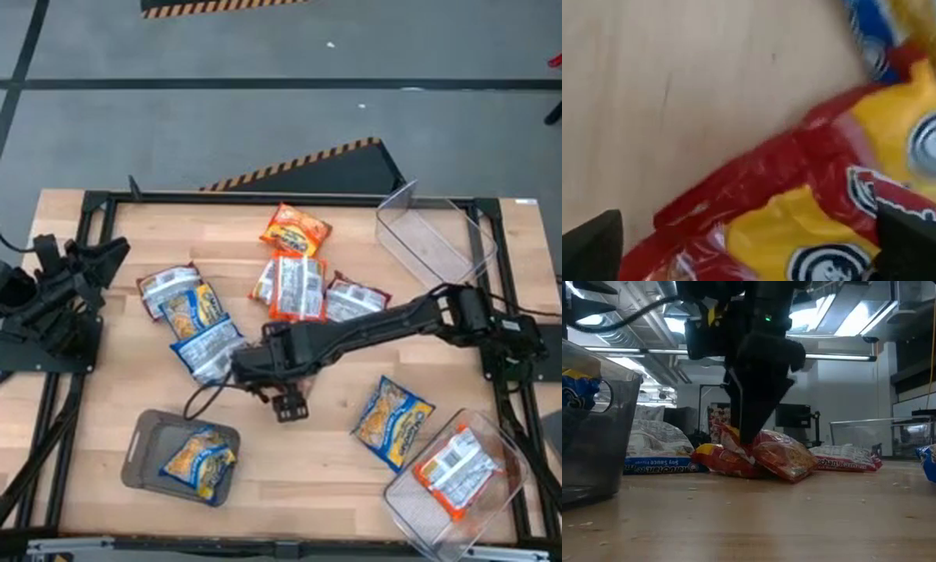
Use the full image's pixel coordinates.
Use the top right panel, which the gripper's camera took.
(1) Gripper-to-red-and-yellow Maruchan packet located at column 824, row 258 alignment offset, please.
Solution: 2.2 cm to the right, 0.4 cm down
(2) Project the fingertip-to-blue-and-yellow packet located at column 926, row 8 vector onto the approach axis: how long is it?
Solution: 3.6 cm
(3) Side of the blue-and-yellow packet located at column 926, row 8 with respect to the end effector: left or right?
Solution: right
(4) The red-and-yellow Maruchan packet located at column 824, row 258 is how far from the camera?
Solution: 10.3 cm
